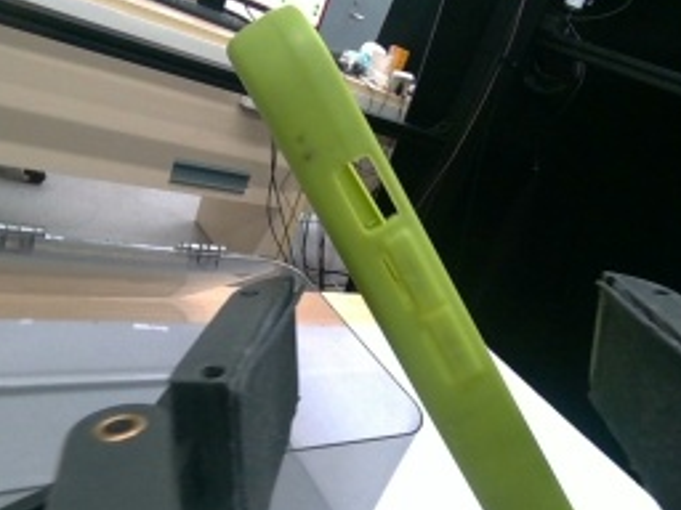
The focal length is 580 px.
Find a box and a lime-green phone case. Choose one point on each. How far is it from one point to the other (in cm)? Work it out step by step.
Box: pixel (3, 328), depth ≈ 31.7 cm
Lime-green phone case: pixel (280, 59), depth ≈ 9.0 cm
Gap across the image ≈ 20.4 cm
Depth gap = 31.7 - 9.0 = 22.7 cm
Distance = sqrt(gap across the image^2 + depth gap^2) = sqrt(20.4^2 + 22.7^2) = 30.5 cm
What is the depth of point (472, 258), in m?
1.747
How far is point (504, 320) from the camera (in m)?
1.671
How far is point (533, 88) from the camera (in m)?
1.505
